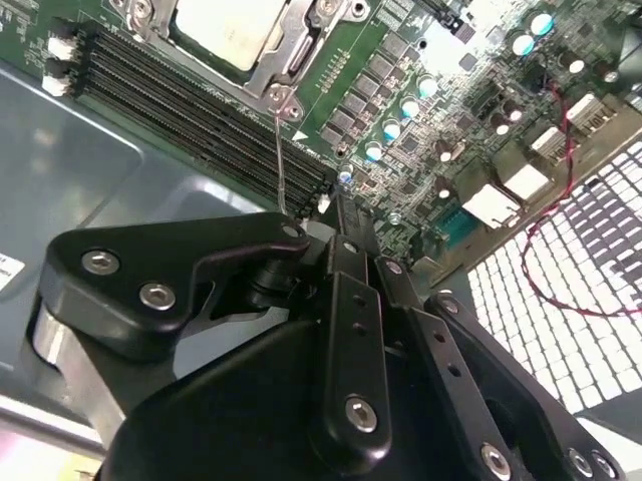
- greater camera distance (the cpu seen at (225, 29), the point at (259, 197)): The point at (259, 197).
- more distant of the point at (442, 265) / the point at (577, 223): The point at (442, 265).
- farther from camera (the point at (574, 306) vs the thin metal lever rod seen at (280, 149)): The thin metal lever rod seen at (280, 149).
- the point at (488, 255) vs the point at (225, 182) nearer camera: The point at (488, 255).
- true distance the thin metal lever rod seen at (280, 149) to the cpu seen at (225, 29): 6 cm.
